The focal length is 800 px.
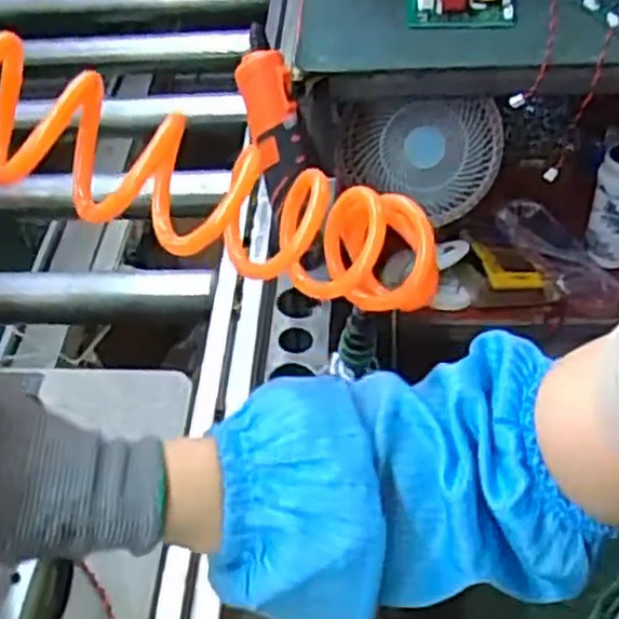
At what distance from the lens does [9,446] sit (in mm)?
305

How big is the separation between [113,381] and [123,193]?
30.2 cm

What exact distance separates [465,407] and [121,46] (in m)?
0.796

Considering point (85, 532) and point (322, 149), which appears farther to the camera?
point (322, 149)

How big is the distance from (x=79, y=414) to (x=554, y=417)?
39.2 cm

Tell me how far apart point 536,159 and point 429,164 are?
34.7cm

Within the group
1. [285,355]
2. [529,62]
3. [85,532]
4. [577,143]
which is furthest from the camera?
[577,143]

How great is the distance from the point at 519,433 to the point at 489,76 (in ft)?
1.922

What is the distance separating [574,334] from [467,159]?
0.315m

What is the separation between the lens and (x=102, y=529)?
12.38 inches

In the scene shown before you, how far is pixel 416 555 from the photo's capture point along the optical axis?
0.372m

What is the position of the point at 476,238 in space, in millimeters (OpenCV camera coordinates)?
(232, -99, 1124)

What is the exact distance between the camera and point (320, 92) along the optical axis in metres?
0.888

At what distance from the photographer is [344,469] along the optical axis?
1.095 ft

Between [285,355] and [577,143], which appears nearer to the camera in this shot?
[285,355]

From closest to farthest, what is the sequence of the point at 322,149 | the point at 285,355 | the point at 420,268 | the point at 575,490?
the point at 575,490
the point at 420,268
the point at 285,355
the point at 322,149

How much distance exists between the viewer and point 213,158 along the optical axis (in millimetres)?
942

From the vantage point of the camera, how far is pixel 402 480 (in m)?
0.356

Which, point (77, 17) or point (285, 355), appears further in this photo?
point (77, 17)

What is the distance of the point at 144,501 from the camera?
326mm

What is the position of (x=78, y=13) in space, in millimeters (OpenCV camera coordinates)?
(-316, -404, 1084)

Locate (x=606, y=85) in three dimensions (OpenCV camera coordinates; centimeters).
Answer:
(31.6, -23.8, 86.1)

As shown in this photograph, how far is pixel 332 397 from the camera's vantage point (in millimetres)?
362
